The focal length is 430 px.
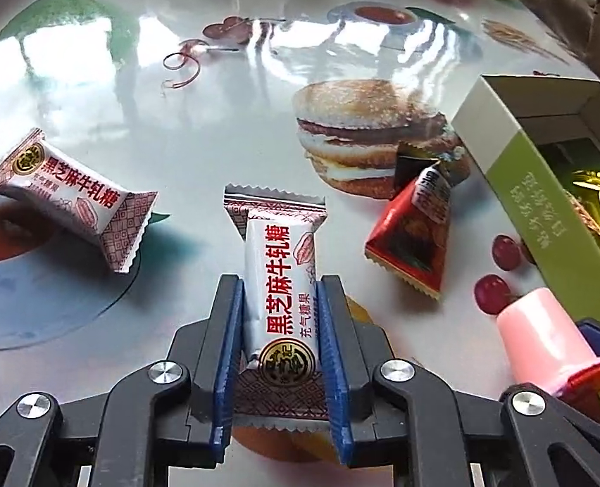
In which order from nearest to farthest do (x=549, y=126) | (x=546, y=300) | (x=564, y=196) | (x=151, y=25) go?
(x=546, y=300)
(x=564, y=196)
(x=151, y=25)
(x=549, y=126)

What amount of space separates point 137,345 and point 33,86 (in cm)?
14.3

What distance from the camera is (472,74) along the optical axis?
267 millimetres

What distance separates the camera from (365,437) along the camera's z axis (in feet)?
0.24

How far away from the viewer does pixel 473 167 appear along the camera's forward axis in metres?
0.21

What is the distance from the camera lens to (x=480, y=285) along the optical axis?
17.7 centimetres

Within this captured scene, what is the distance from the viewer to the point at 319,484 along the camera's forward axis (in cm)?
12.4

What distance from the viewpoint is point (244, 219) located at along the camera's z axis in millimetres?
132

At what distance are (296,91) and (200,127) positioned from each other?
0.188 ft

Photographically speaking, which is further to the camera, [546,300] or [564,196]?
[564,196]

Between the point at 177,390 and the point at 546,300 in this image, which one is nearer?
the point at 177,390

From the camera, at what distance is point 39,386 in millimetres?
117

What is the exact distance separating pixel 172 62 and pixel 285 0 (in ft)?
0.36

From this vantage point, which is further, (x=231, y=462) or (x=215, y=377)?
(x=231, y=462)

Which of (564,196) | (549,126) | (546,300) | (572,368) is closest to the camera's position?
(572,368)

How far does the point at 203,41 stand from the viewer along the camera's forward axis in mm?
220

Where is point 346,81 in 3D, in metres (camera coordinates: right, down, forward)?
(0.026, -0.089, 0.228)

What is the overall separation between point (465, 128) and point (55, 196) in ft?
0.65

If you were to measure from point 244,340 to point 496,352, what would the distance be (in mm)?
110

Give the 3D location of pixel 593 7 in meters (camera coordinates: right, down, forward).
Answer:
(0.489, -0.356, 0.505)

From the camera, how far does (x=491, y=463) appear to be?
2.83 inches

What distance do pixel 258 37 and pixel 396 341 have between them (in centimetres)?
18.5

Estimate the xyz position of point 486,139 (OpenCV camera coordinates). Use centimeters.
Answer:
(9.6, -5.0, 20.2)
